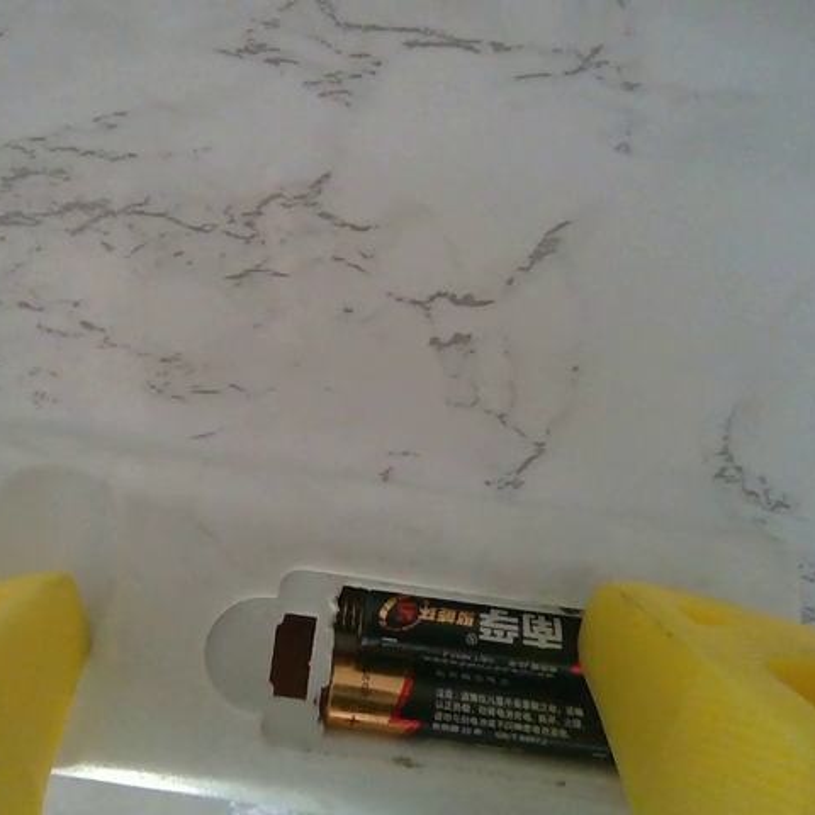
**If you want to line up with the remote control at x=158, y=559, is it a left or a right move?**
left

**Give the horizontal offset in the image from the fingertips to the batteries at x=469, y=671. In centimeters, please. Round it.**
right 2 cm

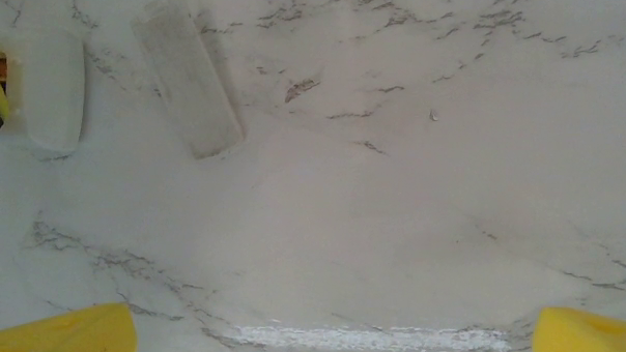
**If you want to line up with the pale strip, is it a left or a right move?**
left

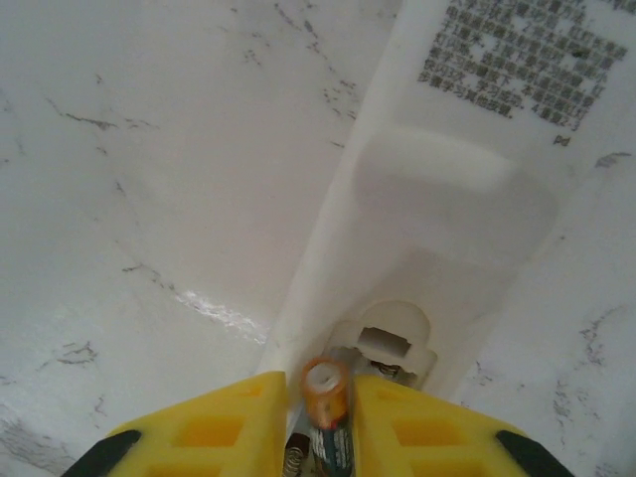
**If you want to line up with the slim white bar-shaped remote control at x=467, y=189, is it a left or a right move?**
right

